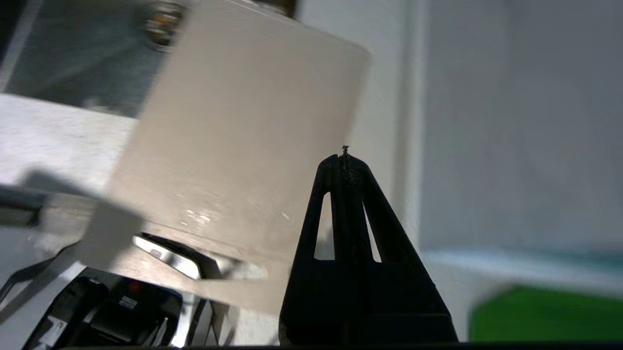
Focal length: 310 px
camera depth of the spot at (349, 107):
0.436 m
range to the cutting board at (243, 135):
0.399 m
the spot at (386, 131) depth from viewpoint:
0.440 m
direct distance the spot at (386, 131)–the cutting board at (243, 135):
0.196 m
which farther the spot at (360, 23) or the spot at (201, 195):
the spot at (360, 23)
